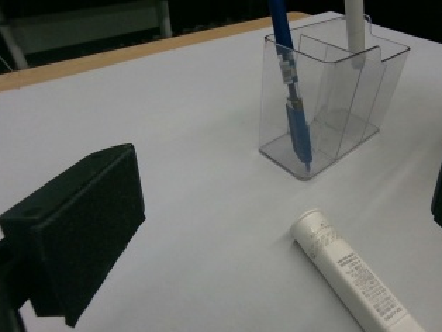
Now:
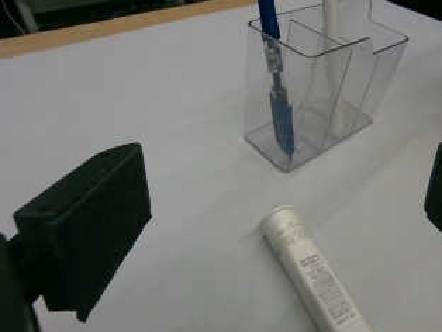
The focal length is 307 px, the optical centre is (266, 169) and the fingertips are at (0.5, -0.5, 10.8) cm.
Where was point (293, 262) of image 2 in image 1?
[330, 262]
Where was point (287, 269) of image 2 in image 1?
[323, 271]
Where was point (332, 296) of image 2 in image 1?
[375, 292]
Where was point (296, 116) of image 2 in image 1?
[311, 125]
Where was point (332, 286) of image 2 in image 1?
[374, 283]
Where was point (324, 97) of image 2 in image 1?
[337, 106]
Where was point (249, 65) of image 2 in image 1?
[265, 79]
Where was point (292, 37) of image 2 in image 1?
[302, 51]
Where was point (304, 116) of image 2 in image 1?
[318, 126]
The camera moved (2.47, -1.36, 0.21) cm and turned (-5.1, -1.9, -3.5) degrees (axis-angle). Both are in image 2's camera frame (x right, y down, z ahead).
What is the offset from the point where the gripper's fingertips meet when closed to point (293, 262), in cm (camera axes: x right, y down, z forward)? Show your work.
In image 1: (330, 262)
Lens distortion: small
Without the rotation = (330, 262) rotated by (5.1, 1.9, 3.5) degrees = (334, 237)
Parallax in x = 334 - 293 = 41 px
Pixels from centre = 334 - 266 = 68 px
Depth = (focal length · move right - pixels from centre · move ahead) / parallax = (307 · 2.47 - 68 · 0.21) / 41 = (758.29 - 14.28) / 41 = 744.01 / 41 = 18.1 cm
Right of the camera = (x - centre x) · depth / focal length = (293 - 266) · 18.1 / 307 = 1.6 cm
Down from the camera = (y - centre y) · depth / focal length = (262 - 169) · 18.1 / 307 = 5.5 cm
Offset = (right, down, depth) - fingertips = (1.6, 5.5, 18.1) - (0.5, -0.5, 10.8) = (1.1, 6.0, 7.3) cm
If I closed now, would that point be between the fingertips? no
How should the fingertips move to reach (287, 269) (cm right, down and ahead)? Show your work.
In image 1: (323, 271)
Lens distortion: small
Without the rotation = (323, 271) rotated by (5.1, 1.9, 3.5) degrees = (327, 245)
Parallax in x = 327 - 287 = 40 px
Pixels from centre = 327 - 266 = 61 px
Depth = (focal length · move right - pixels from centre · move ahead) / parallax = (307 · 2.47 - 61 · 0.21) / 40 = (758.29 - 12.81) / 40 = 745.48 / 40 = 18.6 cm
Right of the camera = (x - centre x) · depth / focal length = (287 - 266) · 18.6 / 307 = 1.3 cm
Down from the camera = (y - centre y) · depth / focal length = (269 - 169) · 18.6 / 307 = 6.1 cm
Offset = (right, down, depth) - fingertips = (1.3, 6.1, 18.6) - (0.5, -0.5, 10.8) = (0.8, 6.6, 7.8) cm
If I closed now, would that point be between the fingertips? no
